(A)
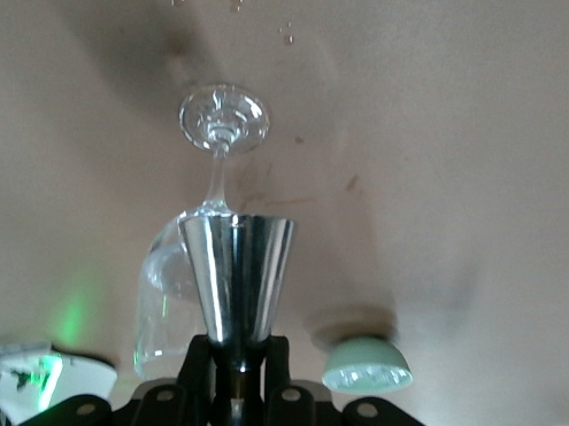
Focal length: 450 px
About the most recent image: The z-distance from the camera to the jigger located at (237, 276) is 14.0 centimeters.
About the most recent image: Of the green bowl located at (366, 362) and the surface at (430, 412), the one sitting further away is the surface at (430, 412).
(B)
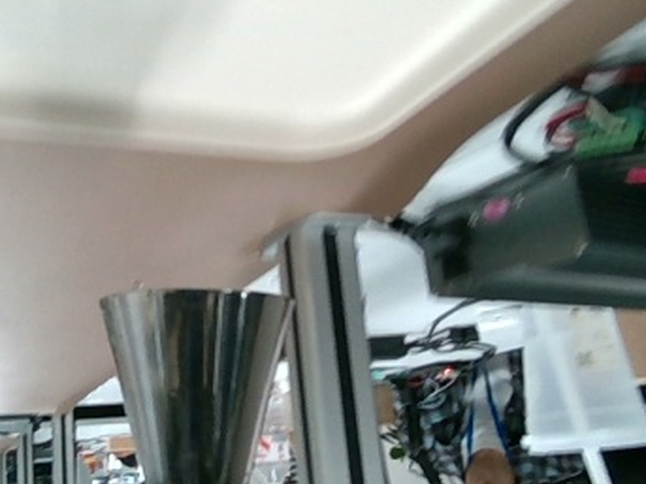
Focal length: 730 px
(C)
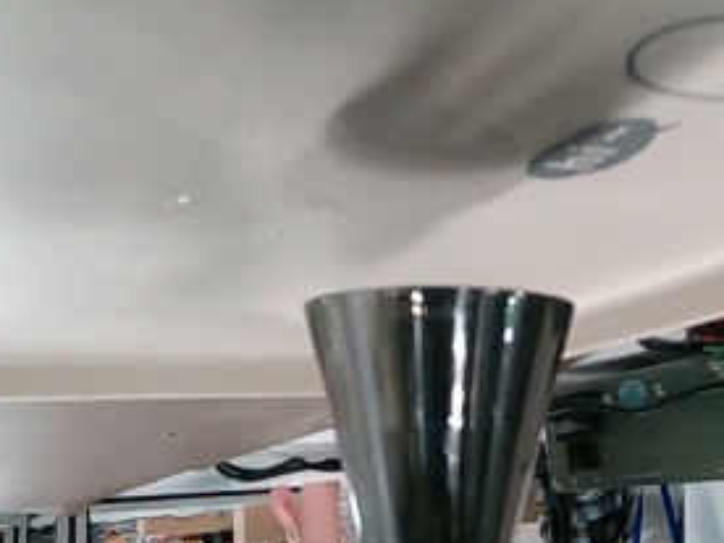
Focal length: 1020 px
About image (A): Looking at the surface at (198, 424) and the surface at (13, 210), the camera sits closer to the surface at (198, 424).
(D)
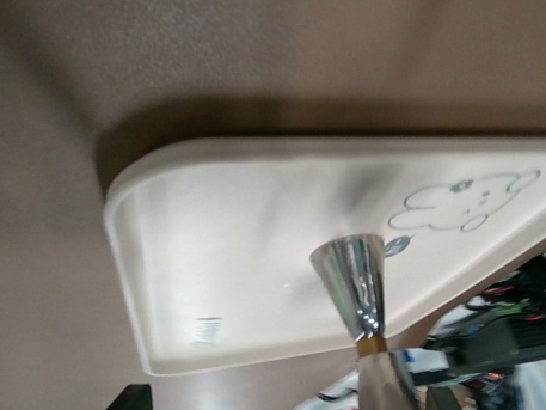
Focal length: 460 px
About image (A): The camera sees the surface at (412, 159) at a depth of 38.2 centimeters.
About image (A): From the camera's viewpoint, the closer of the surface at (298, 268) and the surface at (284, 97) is the surface at (284, 97).
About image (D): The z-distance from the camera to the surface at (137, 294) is 23.6 centimeters.
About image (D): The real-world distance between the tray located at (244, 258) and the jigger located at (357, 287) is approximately 5.9 centimeters.
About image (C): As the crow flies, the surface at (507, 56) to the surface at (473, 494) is 6.0 centimeters.
